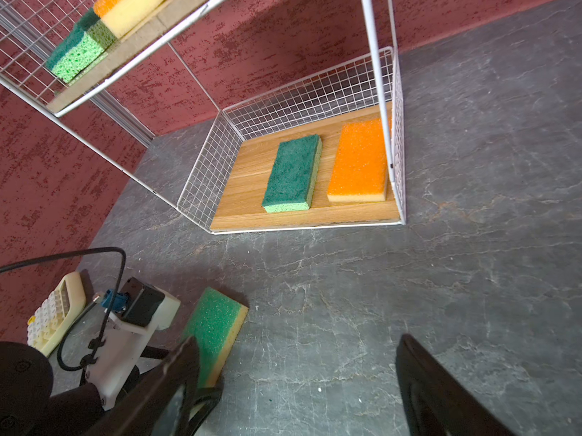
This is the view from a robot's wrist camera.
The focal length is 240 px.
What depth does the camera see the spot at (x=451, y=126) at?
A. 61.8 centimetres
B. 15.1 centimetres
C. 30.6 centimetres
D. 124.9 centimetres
C.
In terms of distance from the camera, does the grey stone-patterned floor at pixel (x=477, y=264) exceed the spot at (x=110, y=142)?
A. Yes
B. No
B.
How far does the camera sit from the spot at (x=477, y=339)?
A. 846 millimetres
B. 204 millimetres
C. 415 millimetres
B.
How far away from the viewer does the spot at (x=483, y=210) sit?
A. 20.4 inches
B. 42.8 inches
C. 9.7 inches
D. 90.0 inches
C.
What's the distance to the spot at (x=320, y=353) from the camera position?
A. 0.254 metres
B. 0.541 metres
A.
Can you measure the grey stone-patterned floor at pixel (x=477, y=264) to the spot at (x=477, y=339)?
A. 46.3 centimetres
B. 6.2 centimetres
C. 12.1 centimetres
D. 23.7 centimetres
B.
